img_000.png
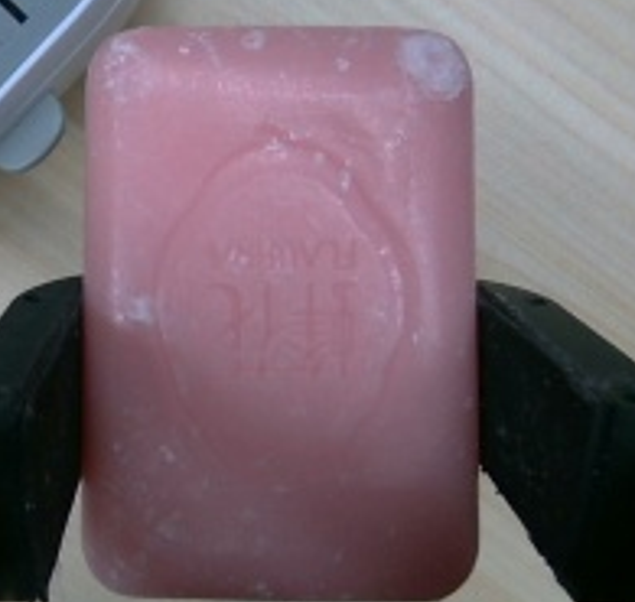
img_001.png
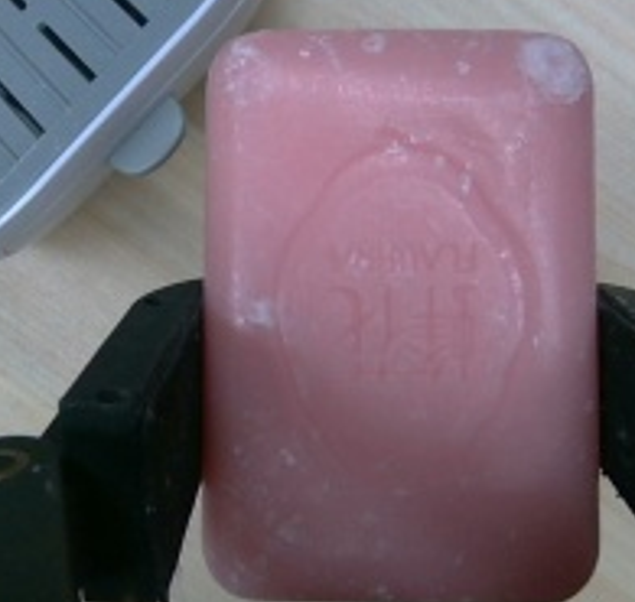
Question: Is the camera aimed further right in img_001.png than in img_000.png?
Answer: no

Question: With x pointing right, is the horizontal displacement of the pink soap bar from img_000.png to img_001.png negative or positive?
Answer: positive

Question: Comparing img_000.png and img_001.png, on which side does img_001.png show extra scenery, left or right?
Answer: left

